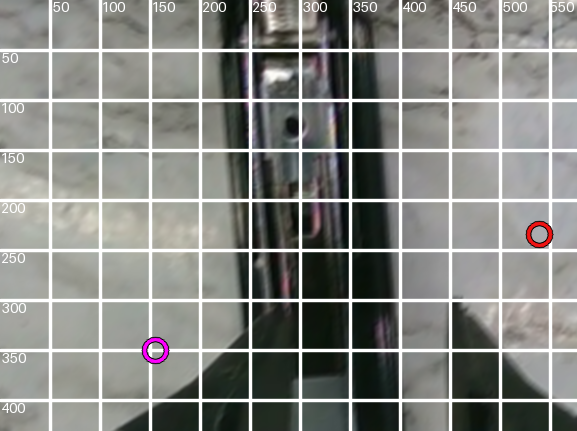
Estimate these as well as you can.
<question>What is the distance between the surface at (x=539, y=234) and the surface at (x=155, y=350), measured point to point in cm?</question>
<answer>9.2 cm</answer>
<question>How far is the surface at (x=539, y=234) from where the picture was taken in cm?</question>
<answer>18.5 cm</answer>
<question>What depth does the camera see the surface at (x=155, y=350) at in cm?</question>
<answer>20.1 cm</answer>
